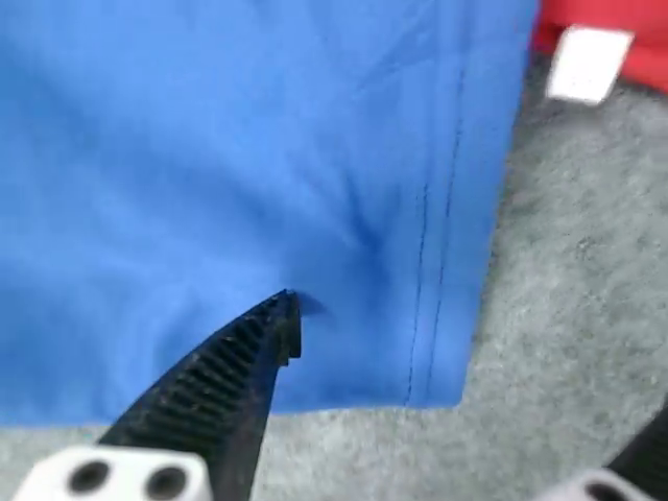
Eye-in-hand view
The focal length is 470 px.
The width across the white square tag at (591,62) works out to 1.6 cm.
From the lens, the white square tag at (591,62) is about 11.1 cm away.
